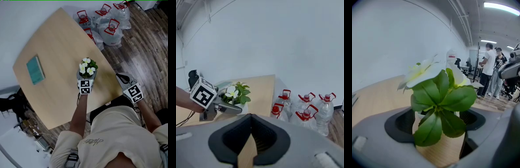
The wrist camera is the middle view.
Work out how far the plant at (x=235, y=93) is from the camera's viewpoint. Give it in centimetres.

23.8 centimetres.

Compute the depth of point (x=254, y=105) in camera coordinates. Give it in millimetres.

327 millimetres.

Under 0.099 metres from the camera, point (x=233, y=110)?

No.

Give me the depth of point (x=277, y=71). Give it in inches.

34.2 inches.

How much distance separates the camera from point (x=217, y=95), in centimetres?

23.1 centimetres.

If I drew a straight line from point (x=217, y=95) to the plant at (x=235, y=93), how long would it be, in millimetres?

77 millimetres.

